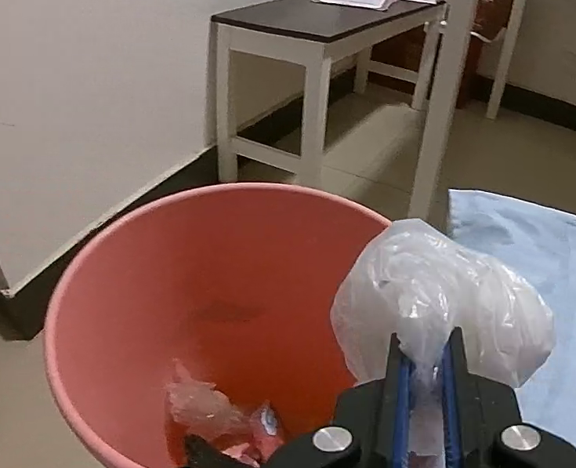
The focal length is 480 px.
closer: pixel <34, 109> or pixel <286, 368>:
pixel <286, 368>
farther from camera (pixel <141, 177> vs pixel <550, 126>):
pixel <550, 126>
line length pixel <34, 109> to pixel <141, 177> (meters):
0.35
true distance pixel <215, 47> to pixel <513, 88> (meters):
1.28
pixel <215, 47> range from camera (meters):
1.09
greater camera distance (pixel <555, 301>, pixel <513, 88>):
pixel <513, 88>
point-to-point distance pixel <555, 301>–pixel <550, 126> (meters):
1.73
